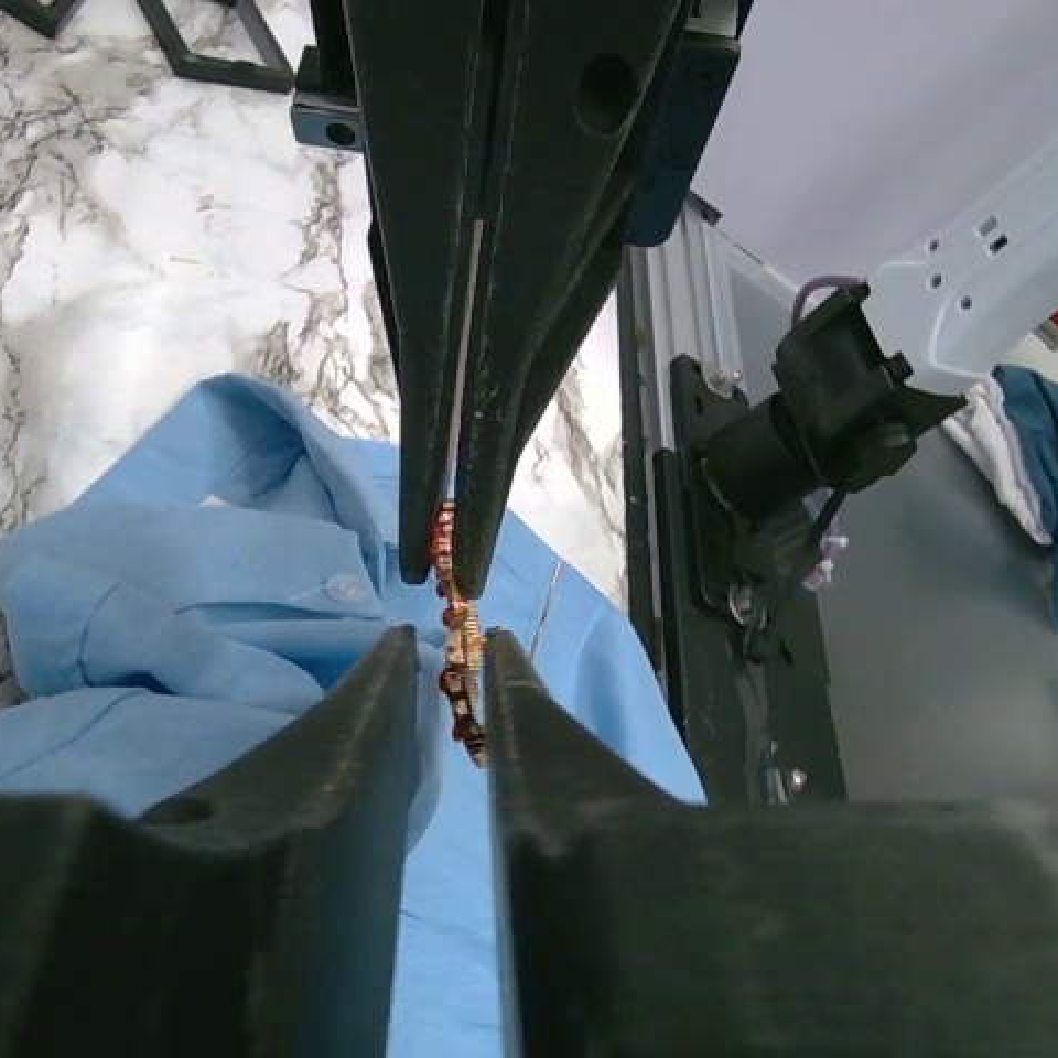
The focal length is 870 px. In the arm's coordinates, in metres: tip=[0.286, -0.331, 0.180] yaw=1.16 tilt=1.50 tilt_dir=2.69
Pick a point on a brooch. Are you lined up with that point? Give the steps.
Brooch: at (466, 664)
Spot straight below the gripper: (169, 858)
Gap right in the picture ≈ 0.001 m
Gap up in the picture ≈ -0.006 m (as if seen from straight overhead; perspective puts the point's pixel above the landing spot)
Picture right, in the arm's axes = (cos(yaw), sin(yaw)) = (cos(1.16), sin(1.16)) = (0.399, 0.917)
Picture up, in the arm's axes = (-sin(yaw), cos(yaw)) = (-0.917, 0.399)
Move = gap right × picture right + gap up × picture up = 0.001 × (0.399, 0.917) + (-0.006) × (-0.917, 0.399) = (0.006, -0.001) m
Goal = tip + move = (0.286, -0.331) + (0.006, -0.001) = (0.292, -0.332) m
Length of the move = √(0.006² + (-0.001)²) = 0.006 m
Lined up (within 0.02 m)? 0.006 < 0.02, so yes
